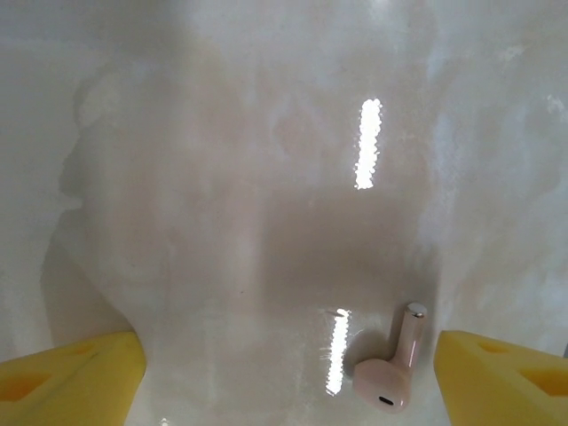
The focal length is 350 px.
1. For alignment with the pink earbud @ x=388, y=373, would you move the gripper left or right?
Right, that's it.
